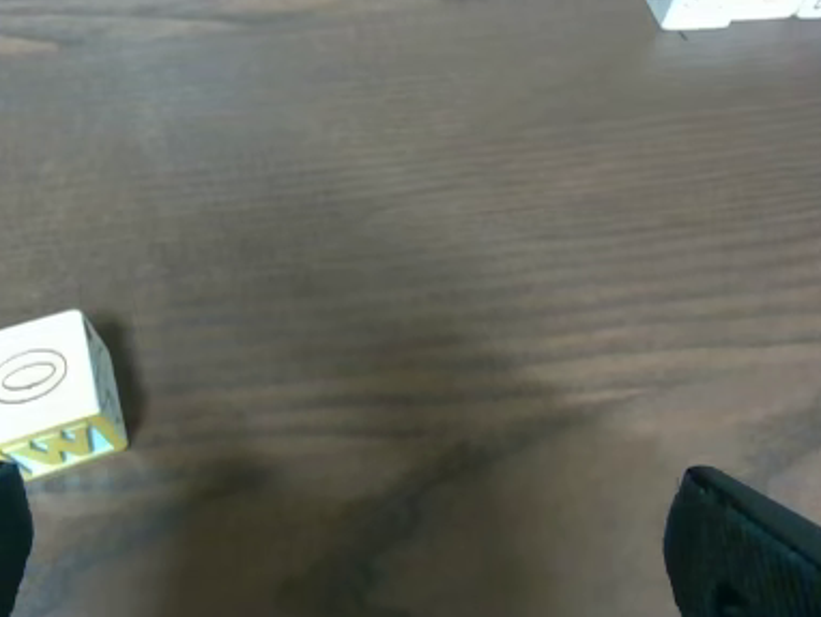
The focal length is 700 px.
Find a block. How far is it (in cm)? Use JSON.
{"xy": [44, 385], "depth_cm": 16.9}
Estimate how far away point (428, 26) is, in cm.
28.7
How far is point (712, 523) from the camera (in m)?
0.085
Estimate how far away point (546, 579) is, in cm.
17.6
